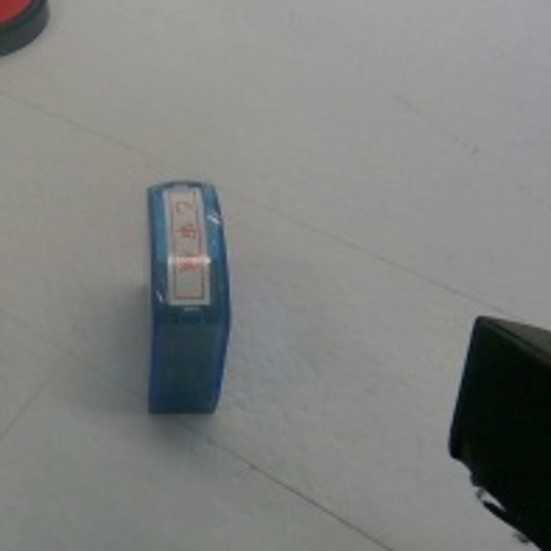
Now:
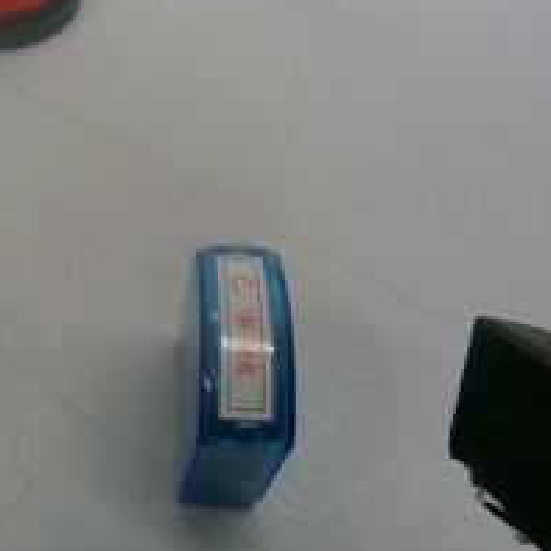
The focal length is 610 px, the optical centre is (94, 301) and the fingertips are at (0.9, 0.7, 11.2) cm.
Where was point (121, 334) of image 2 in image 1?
[96, 283]
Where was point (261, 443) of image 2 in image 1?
[204, 324]
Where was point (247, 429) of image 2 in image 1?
[192, 312]
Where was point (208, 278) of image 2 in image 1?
[156, 206]
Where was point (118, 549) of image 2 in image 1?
[100, 454]
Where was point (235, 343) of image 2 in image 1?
[178, 248]
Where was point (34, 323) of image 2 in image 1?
[20, 279]
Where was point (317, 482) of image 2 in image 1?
[267, 389]
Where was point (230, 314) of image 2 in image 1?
[174, 228]
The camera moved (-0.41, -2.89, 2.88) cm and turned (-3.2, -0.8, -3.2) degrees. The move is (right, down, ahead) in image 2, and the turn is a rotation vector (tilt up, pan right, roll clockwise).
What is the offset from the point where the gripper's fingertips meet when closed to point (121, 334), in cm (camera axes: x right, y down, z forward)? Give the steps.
Match in image 1: (96, 283)
Lens distortion: small
Without the rotation = (96, 283) rotated by (3.2, 0.8, 3.2) degrees = (106, 249)
Disparity in y = 249 - 334 = -85 px
Pixels from centre = 249 - 301 = -52 px
Depth = (focal length * move down - pixels from centre * move ahead) / disparity = (610 * (-2.89) - (-52) * 2.88) / (-85) = (-1762.9 - (-149.76)) / (-85) = -1613.14 / (-85) = 19.0 cm
Right of the camera = (x - centre x) * depth / focal length = (121 - 94) * 19.0 / 610 = 0.8 cm
Down from the camera = (y - centre y) * depth / focal length = (334 - 301) * 19.0 / 610 = 1.0 cm
From the fingertips = (right, down, depth) - fingertips = (0.8, 1.0, 19.0) - (0.9, 0.7, 11.2) = (-0.1, 0.3, 7.8) cm
If I closed now, would that point be between the fingertips? no
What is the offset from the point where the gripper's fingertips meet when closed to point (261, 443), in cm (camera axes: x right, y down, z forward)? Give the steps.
Match in image 1: (204, 324)
Lens distortion: small
Without the rotation = (204, 324) rotated by (3.2, 0.8, 3.2) degrees = (212, 296)
Disparity in y = 296 - 443 = -147 px
Pixels from centre = 296 - 301 = -5 px
Depth = (focal length * move down - pixels from centre * move ahead) / disparity = (610 * (-2.89) - (-5) * 2.88) / (-147) = (-1762.9 - (-14.4)) / (-147) = -1748.5 / (-147) = 11.9 cm
Right of the camera = (x - centre x) * depth / focal length = (261 - 94) * 11.9 / 610 = 3.3 cm
Down from the camera = (y - centre y) * depth / focal length = (443 - 301) * 11.9 / 610 = 2.8 cm
From the fingertips = (right, down, depth) - fingertips = (3.3, 2.8, 11.9) - (0.9, 0.7, 11.2) = (2.4, 2.1, 0.7) cm
If I closed now, would that point be between the fingertips? no
